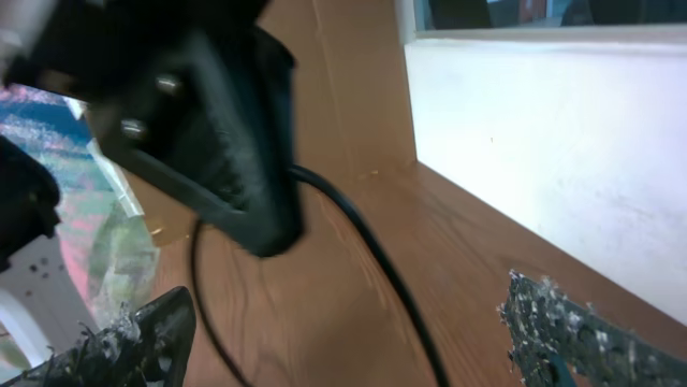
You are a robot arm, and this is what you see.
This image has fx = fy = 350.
Operator: Distance of the spot at pixel (638, 350) from camera < 4 centimetres?
1. No
2. Yes
Robot: 1. No
Operator: distance camera the spot at pixel (374, 120)
1. 102.4 centimetres
2. 62.6 centimetres
3. 167.4 centimetres
Robot: 1. 102.4 centimetres
Operator: From where the camera is, is the spot at pixel (511, 270) the more distant one compared to the spot at pixel (443, 220)?
1. Yes
2. No
Robot: 2. No
Operator: Which is farther away in this picture, the spot at pixel (624, 224) or the spot at pixel (194, 208)?
1. the spot at pixel (624, 224)
2. the spot at pixel (194, 208)
Robot: 1. the spot at pixel (624, 224)
Operator: Can you measure the spot at pixel (624, 224) to the spot at pixel (508, 261)?
1. 35.8 centimetres
2. 123.5 centimetres
3. 19.3 centimetres
4. 66.5 centimetres
Robot: 3. 19.3 centimetres
Operator: What's the camera depth reading for the spot at pixel (508, 261)?
1. 65.1 centimetres
2. 106.2 centimetres
Robot: 1. 65.1 centimetres
